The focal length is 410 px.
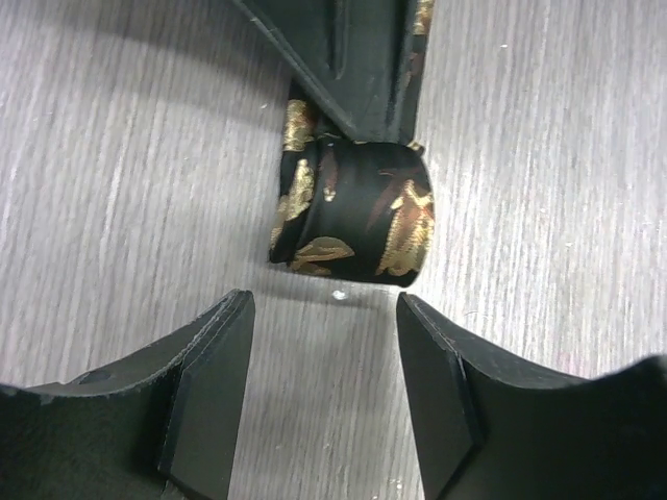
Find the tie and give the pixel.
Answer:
(354, 214)

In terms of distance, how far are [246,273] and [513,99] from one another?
0.139 m

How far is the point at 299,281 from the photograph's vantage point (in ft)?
0.527

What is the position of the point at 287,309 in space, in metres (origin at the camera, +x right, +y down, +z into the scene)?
(-0.018, 0.022, 0.159)

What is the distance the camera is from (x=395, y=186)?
0.412 feet

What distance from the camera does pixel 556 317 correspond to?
173 mm

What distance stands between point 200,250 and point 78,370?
0.061m

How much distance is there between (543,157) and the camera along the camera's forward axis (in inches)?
7.07

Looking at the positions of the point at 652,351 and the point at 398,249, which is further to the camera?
the point at 652,351

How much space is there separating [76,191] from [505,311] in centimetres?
17.7

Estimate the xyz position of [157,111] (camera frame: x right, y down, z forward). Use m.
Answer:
(-0.070, -0.055, 0.160)

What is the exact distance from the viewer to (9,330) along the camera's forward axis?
0.145m

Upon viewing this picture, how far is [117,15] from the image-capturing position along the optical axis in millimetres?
162

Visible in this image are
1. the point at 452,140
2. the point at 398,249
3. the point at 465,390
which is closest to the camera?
the point at 465,390

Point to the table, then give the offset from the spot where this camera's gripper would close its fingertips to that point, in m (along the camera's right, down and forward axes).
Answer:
[542,209], offset (0.094, -0.037, 0.028)

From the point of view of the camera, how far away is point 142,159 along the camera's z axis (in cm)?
15.8

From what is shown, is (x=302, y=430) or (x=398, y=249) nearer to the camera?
(x=398, y=249)

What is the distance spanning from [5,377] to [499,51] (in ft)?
0.777

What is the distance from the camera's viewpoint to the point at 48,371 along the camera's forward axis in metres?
0.145
